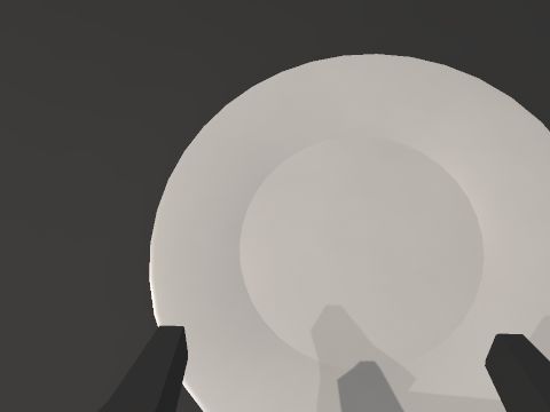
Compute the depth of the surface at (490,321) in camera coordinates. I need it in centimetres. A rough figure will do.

17 centimetres

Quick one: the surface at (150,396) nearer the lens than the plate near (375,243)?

yes

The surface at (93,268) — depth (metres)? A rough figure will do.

0.23 metres

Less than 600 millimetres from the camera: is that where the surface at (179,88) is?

yes

